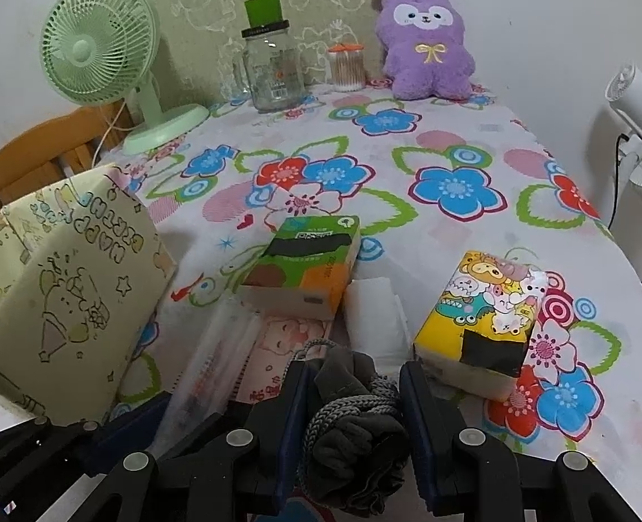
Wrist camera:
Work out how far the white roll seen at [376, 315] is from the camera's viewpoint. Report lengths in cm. 17.2 centimetres
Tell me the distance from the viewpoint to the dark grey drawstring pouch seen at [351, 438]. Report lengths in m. 0.087 metres
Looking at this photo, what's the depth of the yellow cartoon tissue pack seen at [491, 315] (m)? 0.148 metres
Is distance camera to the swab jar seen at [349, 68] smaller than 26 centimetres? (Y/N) N
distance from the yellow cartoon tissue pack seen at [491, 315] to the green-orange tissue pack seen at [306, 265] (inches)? 4.0 inches
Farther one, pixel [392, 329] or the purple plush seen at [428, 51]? the purple plush seen at [428, 51]
